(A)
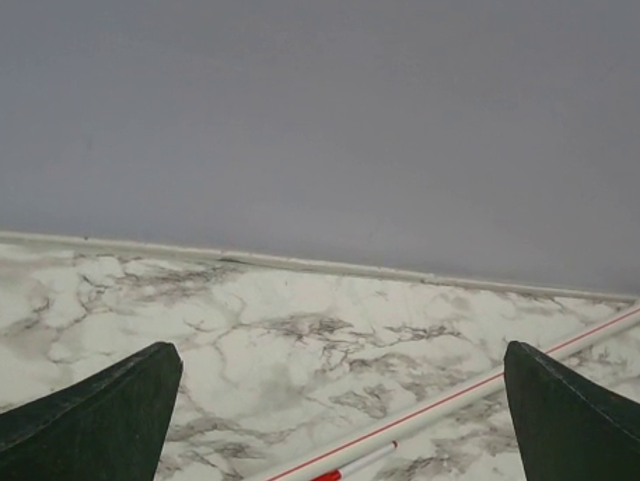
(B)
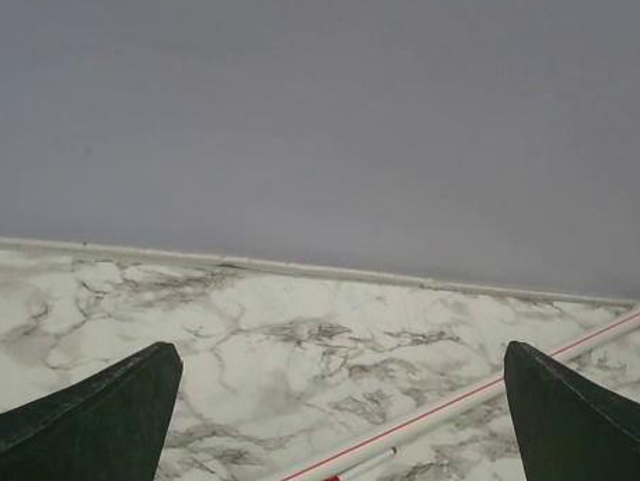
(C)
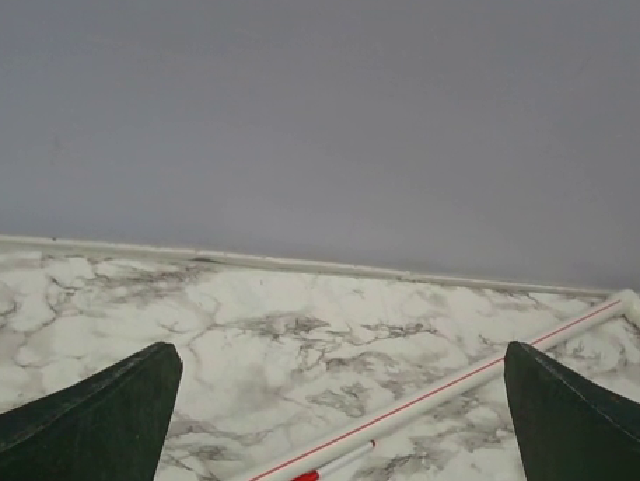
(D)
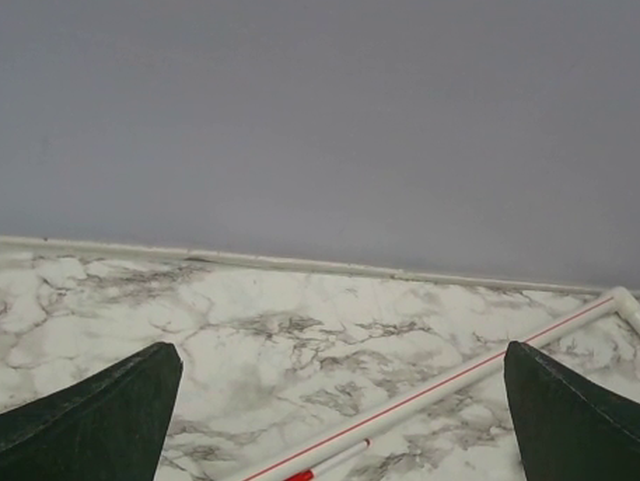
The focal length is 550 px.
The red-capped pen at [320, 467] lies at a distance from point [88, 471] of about 44 centimetres.
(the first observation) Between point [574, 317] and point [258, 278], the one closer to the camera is point [258, 278].
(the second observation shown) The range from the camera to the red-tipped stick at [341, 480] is 50 centimetres.
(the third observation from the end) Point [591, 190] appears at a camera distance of 62 centimetres.
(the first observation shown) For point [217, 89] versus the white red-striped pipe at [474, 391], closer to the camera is point [217, 89].
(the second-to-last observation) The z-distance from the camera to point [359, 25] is 45 centimetres.
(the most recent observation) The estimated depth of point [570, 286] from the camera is 82 centimetres.
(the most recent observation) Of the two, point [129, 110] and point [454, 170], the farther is point [454, 170].
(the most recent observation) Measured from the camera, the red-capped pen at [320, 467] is 50 centimetres away.
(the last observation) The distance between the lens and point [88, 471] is 10 centimetres.
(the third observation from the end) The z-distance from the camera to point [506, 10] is 45 centimetres.
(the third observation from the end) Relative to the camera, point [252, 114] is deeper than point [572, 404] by 42 centimetres.
